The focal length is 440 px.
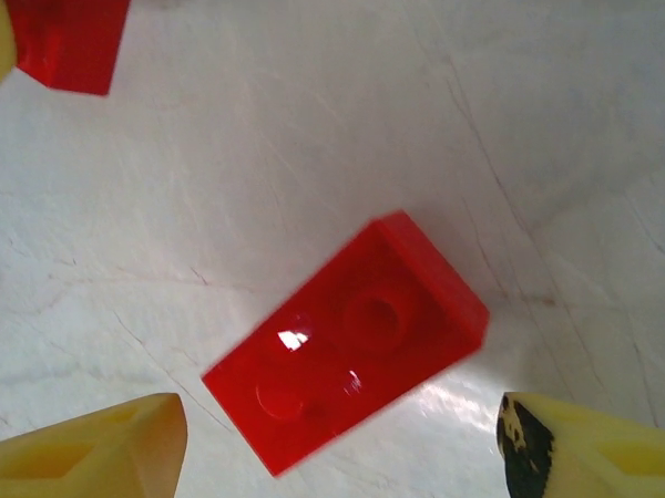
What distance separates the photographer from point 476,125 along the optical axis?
0.10m

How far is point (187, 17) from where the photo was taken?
0.12m

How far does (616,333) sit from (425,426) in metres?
0.05

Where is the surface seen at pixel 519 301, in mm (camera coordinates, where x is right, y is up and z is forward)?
(42, -12, 98)

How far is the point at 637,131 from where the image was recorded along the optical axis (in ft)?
0.27

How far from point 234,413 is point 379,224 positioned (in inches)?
2.44

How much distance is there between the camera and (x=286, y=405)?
4.05 inches

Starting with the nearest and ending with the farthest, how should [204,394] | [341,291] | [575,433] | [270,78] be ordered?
[575,433], [341,291], [270,78], [204,394]

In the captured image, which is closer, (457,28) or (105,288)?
(457,28)

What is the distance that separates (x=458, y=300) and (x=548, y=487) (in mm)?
35

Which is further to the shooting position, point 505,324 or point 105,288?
point 105,288

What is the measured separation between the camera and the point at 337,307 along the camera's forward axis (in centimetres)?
9.2

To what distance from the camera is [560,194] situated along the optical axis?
0.298ft

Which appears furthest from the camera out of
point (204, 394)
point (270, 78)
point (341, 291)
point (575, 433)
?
point (204, 394)

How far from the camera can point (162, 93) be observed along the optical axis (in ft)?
0.42

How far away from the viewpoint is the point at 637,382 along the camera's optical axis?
3.59 inches

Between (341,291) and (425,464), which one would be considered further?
(425,464)

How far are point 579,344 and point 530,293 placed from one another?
15 mm

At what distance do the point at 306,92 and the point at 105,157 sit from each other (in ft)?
0.25

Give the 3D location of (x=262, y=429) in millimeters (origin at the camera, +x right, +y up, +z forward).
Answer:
(-17, -44, 106)

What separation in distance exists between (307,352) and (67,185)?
114 mm

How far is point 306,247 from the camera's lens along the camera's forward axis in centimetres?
11.8

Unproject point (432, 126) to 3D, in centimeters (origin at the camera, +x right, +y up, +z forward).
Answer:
(2.3, 2.8, 9.9)
